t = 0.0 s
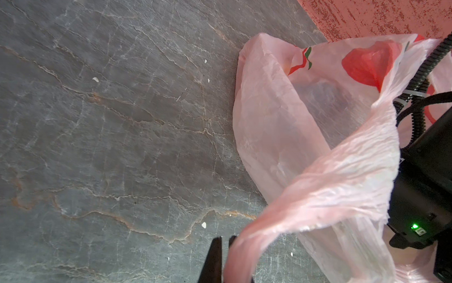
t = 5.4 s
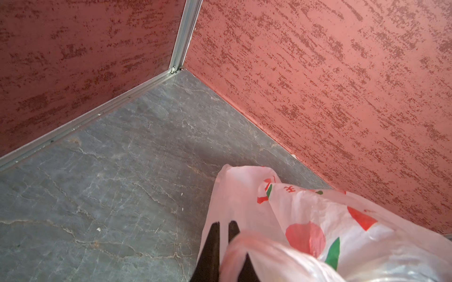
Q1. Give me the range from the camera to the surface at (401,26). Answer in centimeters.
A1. 35.0

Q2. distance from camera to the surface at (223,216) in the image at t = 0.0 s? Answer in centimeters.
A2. 23.5

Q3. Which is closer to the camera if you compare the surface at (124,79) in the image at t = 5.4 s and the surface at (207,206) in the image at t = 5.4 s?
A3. surface at (207,206) in the image at t = 5.4 s

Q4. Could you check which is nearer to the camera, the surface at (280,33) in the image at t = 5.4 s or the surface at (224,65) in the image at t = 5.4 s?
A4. surface at (280,33) in the image at t = 5.4 s

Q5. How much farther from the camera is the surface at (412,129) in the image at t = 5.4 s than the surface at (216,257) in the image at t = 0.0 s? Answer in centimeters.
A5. 37.2

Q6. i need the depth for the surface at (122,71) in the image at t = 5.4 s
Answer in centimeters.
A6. 41.1

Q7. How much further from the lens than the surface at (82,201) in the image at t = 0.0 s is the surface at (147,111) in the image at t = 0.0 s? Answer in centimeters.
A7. 4.9

